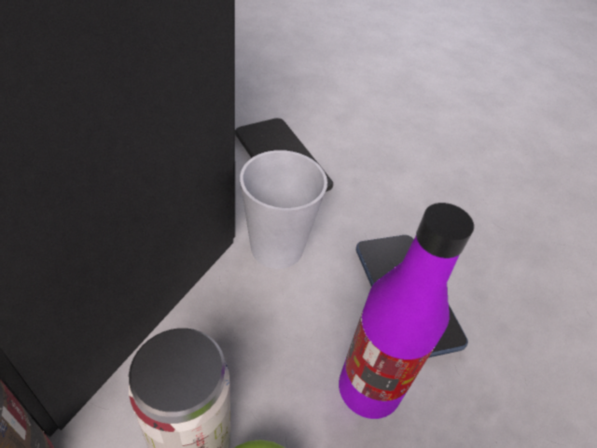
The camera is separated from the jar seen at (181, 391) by 0.302 metres.
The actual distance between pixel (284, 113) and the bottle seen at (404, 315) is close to 0.476 metres.
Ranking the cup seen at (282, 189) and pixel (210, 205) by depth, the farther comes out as the cup seen at (282, 189).
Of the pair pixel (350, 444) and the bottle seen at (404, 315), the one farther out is pixel (350, 444).
